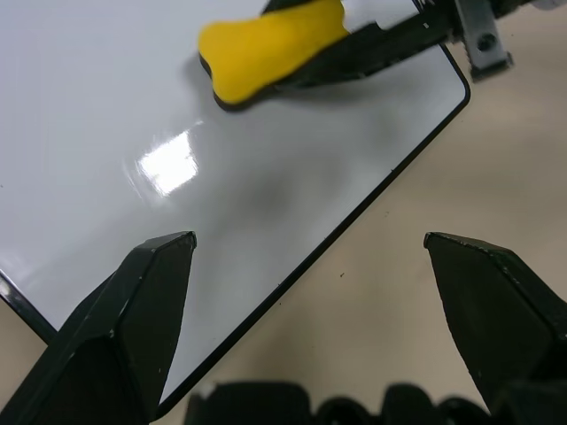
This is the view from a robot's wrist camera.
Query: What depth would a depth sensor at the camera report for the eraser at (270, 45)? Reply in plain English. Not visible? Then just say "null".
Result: It's 6.0 inches away.
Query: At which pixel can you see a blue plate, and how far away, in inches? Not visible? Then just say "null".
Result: null
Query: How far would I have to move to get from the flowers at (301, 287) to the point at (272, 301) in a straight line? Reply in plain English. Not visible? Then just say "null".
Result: null
